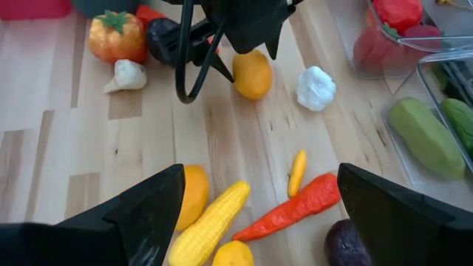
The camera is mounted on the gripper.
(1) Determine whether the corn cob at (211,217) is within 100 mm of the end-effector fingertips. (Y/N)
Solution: N.
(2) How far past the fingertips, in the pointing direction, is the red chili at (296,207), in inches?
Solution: Roughly 5.3 in ahead of the tips.
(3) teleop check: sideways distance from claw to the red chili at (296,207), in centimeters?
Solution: About 5.6 cm right.
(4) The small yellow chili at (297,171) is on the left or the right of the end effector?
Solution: The answer is right.
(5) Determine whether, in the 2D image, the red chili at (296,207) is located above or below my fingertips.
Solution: The red chili at (296,207) appears below the fingertips in the 2D image.
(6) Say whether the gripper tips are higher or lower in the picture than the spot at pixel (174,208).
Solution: In the picture, the gripper tips appear higher than the spot at pixel (174,208).
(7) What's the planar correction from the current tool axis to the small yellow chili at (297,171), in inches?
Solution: Shift 2.6 in right and 3.9 in down.
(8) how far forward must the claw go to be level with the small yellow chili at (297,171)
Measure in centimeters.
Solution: About 18.1 cm, forward only.
